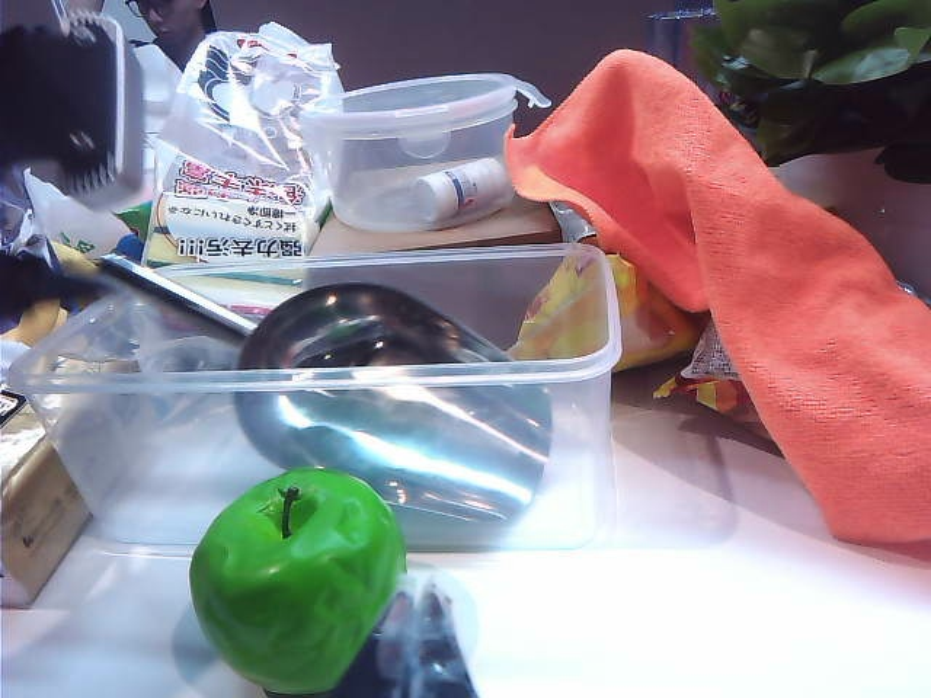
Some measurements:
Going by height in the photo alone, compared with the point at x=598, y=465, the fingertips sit lower.
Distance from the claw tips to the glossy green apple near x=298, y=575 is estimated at 15 cm.
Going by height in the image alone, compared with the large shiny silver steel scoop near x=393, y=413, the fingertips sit lower.
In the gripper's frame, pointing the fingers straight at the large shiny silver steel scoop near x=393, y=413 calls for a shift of 3 cm left and 9 cm down.
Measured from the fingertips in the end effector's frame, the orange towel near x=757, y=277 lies 14 cm right, 5 cm down and 22 cm forward.
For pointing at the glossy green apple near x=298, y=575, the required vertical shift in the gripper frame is down.
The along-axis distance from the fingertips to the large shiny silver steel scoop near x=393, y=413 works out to 17 cm.
